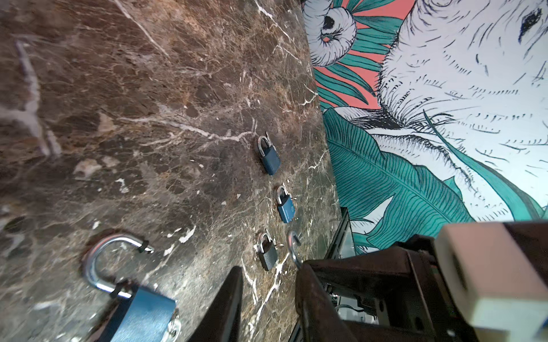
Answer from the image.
side-to-side offset of the blue lock seen at (143,319) from fingertips
Use centimeters. Reply in plain English. To line the gripper up with the blue lock seen at (143,319), it needs to move 9.6 cm to the left.
How much approach distance remains between the fingertips and the padlock seen at (271,160)? Use centimeters. Reply in plain English. Along the tool axis, the padlock seen at (271,160) sits beyond the tool tip by 23.2 cm.
How far forward until the jaws are level with the blue lock seen at (143,319)? Use centimeters. Reply in plain English. To be level with the blue lock seen at (143,319), the gripper must still advance 2.3 cm.
